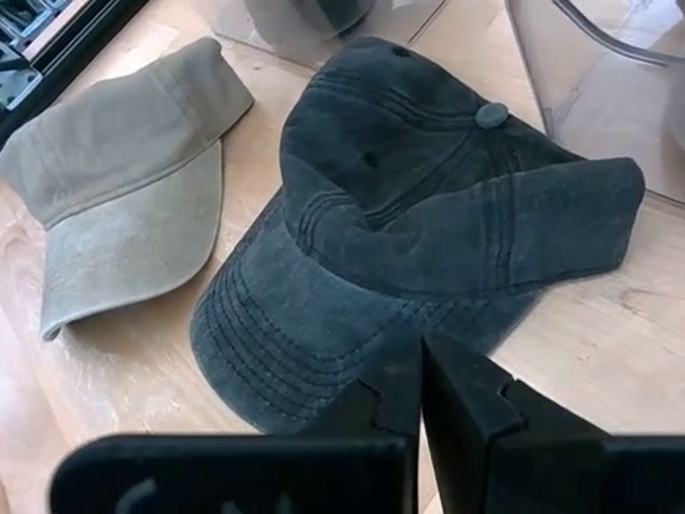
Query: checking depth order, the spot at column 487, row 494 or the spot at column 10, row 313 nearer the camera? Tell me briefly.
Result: Looks like the spot at column 487, row 494.
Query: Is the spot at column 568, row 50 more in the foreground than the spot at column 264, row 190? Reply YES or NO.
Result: YES
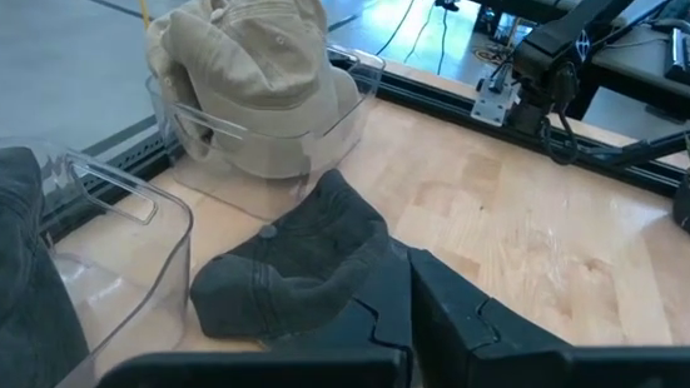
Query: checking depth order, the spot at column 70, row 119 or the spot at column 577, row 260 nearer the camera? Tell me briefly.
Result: Looks like the spot at column 577, row 260.
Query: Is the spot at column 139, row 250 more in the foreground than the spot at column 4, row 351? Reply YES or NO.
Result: NO
